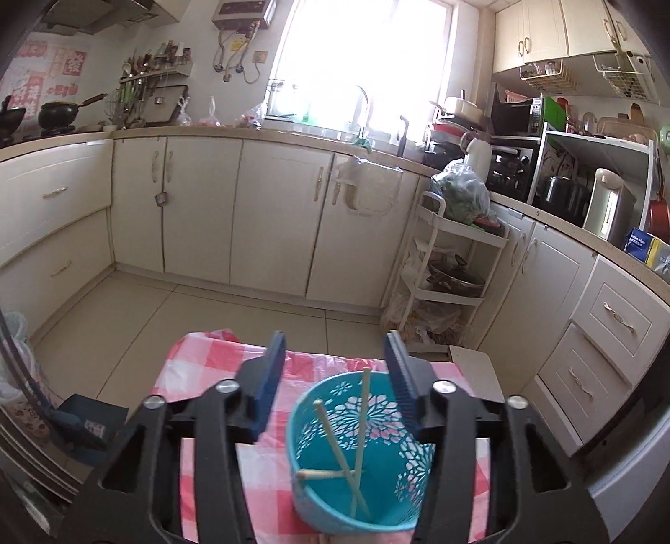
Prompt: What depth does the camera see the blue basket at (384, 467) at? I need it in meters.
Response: 0.205 meters

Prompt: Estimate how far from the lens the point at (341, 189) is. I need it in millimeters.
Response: 993 millimeters

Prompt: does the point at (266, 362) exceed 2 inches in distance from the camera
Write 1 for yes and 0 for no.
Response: 1

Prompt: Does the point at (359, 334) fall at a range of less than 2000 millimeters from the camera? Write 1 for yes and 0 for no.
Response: 1

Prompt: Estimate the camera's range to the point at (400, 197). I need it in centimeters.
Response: 102.4 centimeters

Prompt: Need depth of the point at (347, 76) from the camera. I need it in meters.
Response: 1.253 meters

